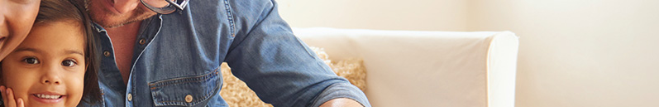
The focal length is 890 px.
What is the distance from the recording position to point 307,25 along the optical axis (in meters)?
2.05

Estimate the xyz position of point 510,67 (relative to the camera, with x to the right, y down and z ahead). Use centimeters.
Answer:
(24, 2, 126)

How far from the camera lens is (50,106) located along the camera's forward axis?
74cm

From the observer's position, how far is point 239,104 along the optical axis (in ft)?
3.97

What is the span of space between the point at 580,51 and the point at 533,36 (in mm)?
169

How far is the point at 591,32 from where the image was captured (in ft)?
5.99

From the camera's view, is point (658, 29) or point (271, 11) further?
point (658, 29)

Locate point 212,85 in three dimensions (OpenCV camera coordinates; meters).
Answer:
(-0.13, 0.03, 0.97)

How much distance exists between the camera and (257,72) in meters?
1.00

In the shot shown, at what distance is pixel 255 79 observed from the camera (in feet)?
3.30

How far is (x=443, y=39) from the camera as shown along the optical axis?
128 cm

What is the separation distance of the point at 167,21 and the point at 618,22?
1101 millimetres

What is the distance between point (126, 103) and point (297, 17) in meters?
1.16

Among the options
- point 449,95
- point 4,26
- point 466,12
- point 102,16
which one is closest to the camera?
point 4,26

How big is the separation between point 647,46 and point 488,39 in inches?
22.2

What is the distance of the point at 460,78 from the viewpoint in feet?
4.09

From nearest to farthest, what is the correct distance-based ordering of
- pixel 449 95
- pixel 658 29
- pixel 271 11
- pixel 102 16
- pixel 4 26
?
1. pixel 4 26
2. pixel 102 16
3. pixel 271 11
4. pixel 449 95
5. pixel 658 29

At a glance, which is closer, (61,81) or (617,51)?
(61,81)

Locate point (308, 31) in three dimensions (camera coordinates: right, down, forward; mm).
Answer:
(-35, -34, 1441)

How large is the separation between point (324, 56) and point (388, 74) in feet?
0.31

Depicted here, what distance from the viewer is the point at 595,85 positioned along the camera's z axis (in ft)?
5.94

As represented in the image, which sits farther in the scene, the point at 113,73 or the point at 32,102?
the point at 113,73

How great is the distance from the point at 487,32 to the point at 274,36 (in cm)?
35
